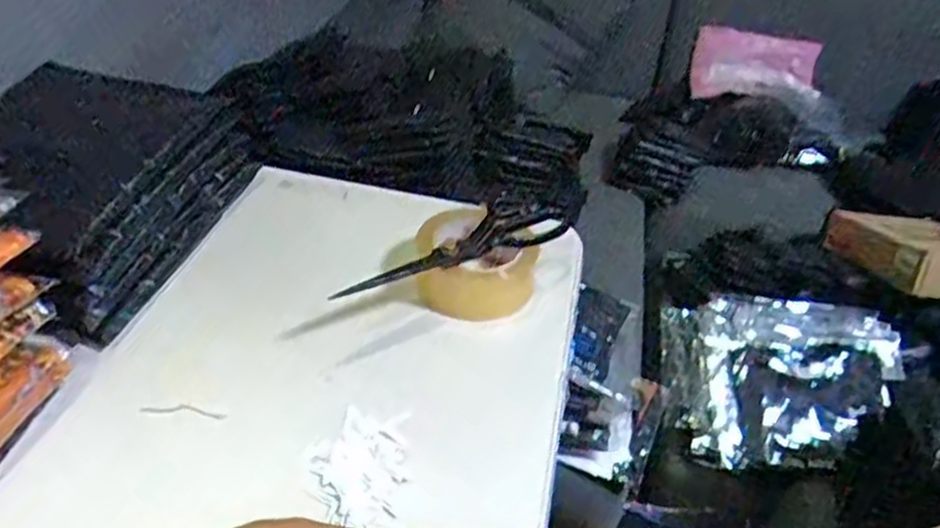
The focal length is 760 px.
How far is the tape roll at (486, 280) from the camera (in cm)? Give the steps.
Edges: (417, 248), (540, 248)
True size ≈ 11.6 cm
Size in pixels = 540 - 417 = 123 px
Depth = focal length × true size / size in pixels = 760 × 11.6 / 123 = 71.7 cm
